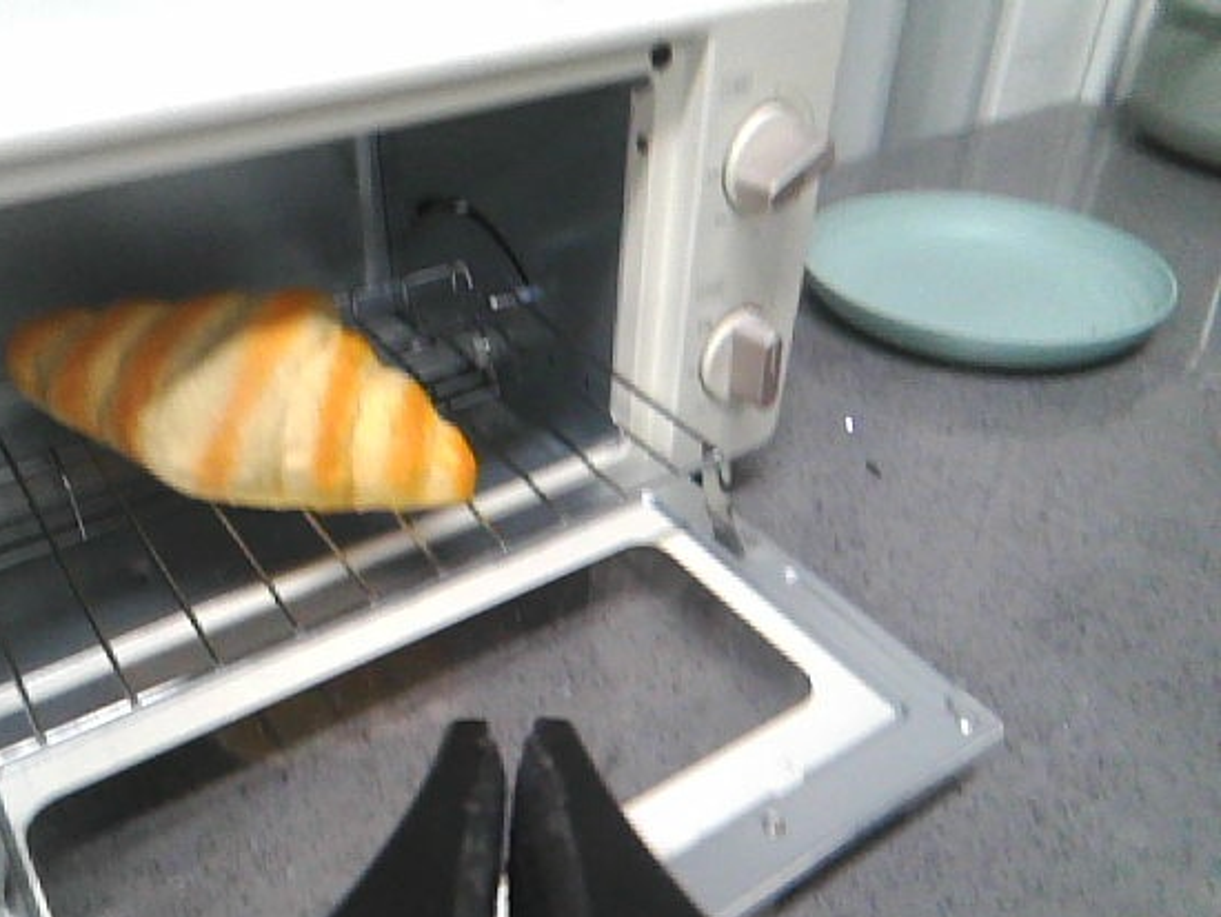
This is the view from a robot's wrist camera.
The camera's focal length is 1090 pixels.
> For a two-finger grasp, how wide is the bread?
The bread has a width of 0.07 m.
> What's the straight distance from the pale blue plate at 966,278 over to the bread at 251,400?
Measured point to point, the pale blue plate at 966,278 and the bread at 251,400 are 0.48 m apart.
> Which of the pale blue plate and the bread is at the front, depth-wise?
Of the two, the pale blue plate and the bread, the one nearest the camera is the bread.
